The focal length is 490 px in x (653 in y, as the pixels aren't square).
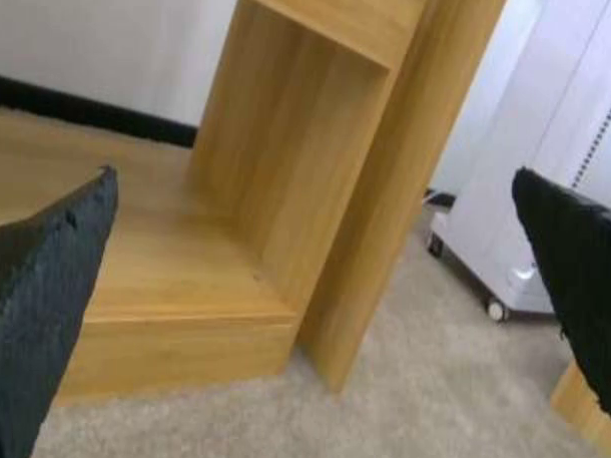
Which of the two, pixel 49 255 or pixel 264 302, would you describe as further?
pixel 264 302

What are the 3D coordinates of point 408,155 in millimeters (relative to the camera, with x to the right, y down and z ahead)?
(146, -80, 705)

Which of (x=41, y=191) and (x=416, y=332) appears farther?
(x=416, y=332)

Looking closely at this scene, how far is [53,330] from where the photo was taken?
8.4cm

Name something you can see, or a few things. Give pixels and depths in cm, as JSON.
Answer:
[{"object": "low cabinet", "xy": [127, 160], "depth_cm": 81.7}]

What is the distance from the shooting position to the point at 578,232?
0.346ft

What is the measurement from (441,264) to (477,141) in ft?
2.214

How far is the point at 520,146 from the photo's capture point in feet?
4.457

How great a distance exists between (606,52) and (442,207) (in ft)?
2.866

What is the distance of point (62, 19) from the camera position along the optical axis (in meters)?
0.933

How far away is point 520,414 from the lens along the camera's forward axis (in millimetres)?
1066

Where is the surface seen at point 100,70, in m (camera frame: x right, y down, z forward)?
(-0.447, -0.258, 1.017)

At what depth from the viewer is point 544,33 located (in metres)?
1.319

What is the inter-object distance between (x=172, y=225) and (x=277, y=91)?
23.3 cm

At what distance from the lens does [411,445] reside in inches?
31.90

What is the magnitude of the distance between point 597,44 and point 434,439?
87.7cm

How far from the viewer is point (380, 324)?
41.65 inches

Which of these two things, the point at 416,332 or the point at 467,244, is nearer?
the point at 416,332
